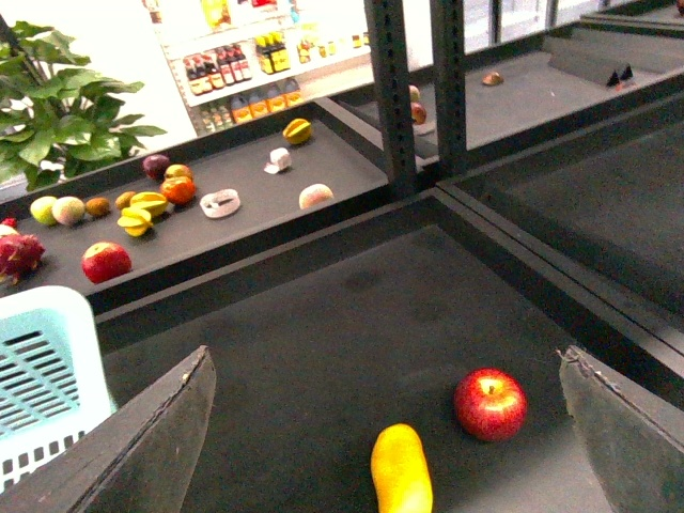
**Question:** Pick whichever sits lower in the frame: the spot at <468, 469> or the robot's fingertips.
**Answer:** the spot at <468, 469>

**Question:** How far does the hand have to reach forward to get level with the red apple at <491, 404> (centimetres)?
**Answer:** approximately 25.1 centimetres

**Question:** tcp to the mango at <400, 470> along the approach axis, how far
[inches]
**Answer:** approximately 7.9 inches

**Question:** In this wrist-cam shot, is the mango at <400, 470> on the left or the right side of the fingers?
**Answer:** right

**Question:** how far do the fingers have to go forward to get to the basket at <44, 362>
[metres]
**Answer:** approximately 0.220 metres

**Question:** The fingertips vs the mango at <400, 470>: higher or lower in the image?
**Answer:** higher

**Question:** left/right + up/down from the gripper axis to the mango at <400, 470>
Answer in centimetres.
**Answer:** right by 5.2 centimetres, then down by 34.5 centimetres

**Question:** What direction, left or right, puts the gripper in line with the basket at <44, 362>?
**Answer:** left

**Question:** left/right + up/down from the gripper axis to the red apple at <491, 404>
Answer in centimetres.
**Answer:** right by 15.5 centimetres, then down by 30.1 centimetres

